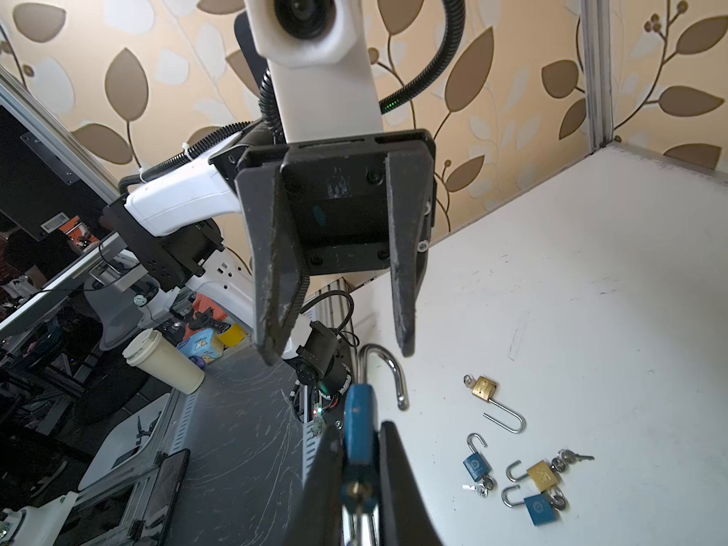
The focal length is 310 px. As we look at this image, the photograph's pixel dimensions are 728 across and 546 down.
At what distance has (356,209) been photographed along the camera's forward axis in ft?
0.537

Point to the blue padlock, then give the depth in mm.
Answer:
(357, 421), 91 mm

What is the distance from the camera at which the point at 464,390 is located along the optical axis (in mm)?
490

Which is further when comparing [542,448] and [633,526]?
[542,448]

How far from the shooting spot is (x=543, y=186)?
2.369ft

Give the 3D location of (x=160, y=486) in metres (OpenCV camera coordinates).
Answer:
(-0.426, 0.418, 0.647)

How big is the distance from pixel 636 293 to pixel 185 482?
2.893 feet

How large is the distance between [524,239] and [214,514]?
0.772m

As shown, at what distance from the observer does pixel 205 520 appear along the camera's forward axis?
558 millimetres

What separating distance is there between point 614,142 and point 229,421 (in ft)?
3.542

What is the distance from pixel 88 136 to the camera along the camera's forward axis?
599mm

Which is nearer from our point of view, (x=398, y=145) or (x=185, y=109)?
(x=398, y=145)

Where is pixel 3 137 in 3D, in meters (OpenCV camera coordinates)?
(-0.751, -0.265, 0.625)

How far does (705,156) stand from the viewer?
555mm

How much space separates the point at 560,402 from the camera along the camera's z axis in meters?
0.418

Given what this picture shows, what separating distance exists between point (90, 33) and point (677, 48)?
3.314 feet

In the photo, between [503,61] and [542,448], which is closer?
[542,448]

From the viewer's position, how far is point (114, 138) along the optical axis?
60.6 cm
